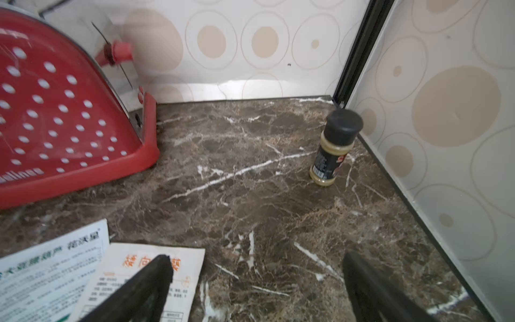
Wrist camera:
If the photo is cropped starting at the upper edge, would the white-backed packet near [183, 266] be removed before the small spice bottle near [334, 147]? Return JSON.
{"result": "no"}
Which way would a fan aimed from the small spice bottle near [334, 147] at the white-backed packet near [183, 266] push the air, left or right as seen by the camera? Return JSON.
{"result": "left"}
To widen the gap between the small spice bottle near [334, 147] and the white-backed packet near [183, 266] by nudging only the white-backed packet near [183, 266], which side of the white-backed packet near [183, 266] do you touch, right or left, in the camera's view? Return JSON.
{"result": "right"}
